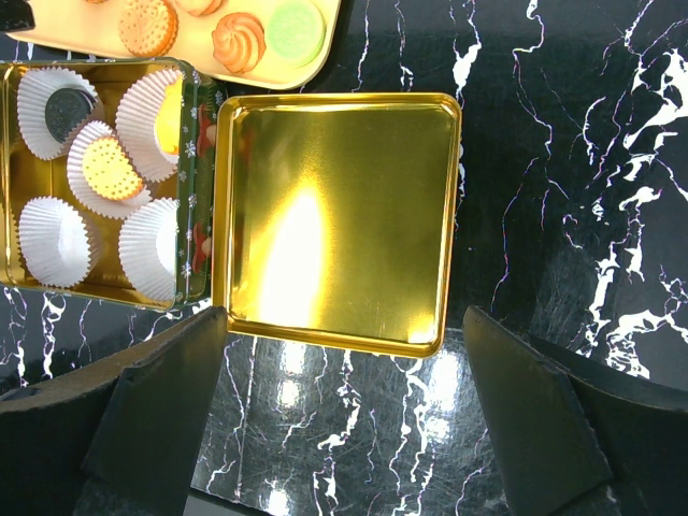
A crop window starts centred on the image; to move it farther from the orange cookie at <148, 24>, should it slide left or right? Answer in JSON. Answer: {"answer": "right"}
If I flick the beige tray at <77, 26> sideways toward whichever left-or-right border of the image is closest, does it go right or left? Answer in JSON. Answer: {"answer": "left"}
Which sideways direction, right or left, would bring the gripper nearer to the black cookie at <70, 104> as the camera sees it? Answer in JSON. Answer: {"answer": "left"}
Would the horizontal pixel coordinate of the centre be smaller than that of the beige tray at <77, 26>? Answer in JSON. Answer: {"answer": "no"}
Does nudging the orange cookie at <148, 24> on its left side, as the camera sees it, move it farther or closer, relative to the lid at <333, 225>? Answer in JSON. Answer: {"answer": "closer"}
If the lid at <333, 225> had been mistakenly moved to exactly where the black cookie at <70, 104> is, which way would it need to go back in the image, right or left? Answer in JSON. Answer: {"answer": "right"}
